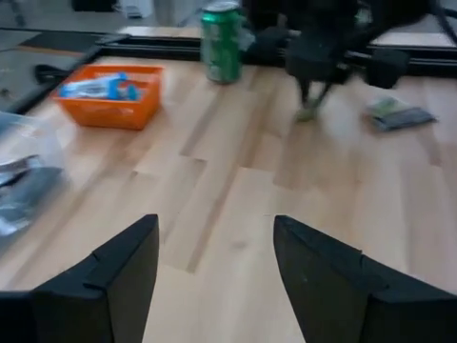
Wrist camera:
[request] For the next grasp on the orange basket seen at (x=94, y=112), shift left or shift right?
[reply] Left
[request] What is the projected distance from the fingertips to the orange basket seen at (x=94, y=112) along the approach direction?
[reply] 14.6 in
